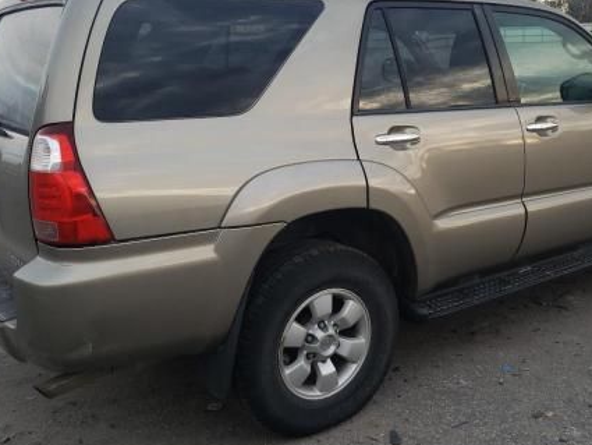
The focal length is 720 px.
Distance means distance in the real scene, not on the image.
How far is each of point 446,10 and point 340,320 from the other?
1620 millimetres

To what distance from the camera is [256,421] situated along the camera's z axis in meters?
3.09

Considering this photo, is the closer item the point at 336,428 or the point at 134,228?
the point at 134,228

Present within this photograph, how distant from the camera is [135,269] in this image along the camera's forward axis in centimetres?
254

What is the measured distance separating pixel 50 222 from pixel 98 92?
1.55 ft

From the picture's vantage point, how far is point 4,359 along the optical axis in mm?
3988

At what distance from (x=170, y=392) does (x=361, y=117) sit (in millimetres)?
1627

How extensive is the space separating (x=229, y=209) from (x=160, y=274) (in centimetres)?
34

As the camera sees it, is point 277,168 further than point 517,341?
No

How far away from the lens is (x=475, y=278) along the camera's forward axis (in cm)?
367

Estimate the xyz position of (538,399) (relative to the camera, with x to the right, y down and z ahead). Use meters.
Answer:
(1.11, 0.81, 3.29)

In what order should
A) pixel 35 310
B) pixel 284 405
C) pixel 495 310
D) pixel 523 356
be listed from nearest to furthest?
1. pixel 35 310
2. pixel 284 405
3. pixel 523 356
4. pixel 495 310

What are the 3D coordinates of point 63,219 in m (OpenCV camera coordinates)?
(-0.77, -0.01, 2.47)

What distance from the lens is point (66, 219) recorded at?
247 centimetres

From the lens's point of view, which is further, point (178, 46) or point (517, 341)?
point (517, 341)

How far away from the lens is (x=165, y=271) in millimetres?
2583

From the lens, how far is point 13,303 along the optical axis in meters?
2.73

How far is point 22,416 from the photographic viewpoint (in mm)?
3416

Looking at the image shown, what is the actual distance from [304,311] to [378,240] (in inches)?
22.1

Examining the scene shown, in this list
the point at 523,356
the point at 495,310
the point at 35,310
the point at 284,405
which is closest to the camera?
the point at 35,310

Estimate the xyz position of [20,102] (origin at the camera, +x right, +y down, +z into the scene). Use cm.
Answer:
(-108, -47, 290)

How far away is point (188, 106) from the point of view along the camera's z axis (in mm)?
2682

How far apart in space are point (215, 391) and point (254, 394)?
0.16 metres
